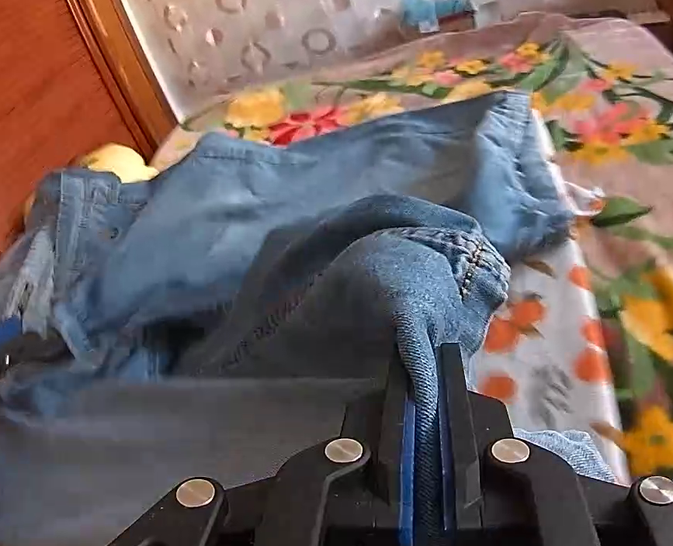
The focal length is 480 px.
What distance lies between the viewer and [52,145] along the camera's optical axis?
46.82 inches

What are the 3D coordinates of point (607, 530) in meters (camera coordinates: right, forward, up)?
(0.040, 0.061, -0.042)

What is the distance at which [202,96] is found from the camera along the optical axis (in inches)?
89.77

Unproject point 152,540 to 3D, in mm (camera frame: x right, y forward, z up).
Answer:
(-30, 65, -41)

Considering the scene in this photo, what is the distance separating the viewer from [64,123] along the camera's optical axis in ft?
4.046

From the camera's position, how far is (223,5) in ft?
6.391

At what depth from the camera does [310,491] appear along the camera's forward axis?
0.074 m

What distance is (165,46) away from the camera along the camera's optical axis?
2.117m

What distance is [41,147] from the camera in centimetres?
114.9

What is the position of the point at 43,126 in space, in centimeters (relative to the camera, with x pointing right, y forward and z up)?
(-83.1, 115.4, 38.3)

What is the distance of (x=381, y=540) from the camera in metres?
0.070

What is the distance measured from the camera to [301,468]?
0.259 ft
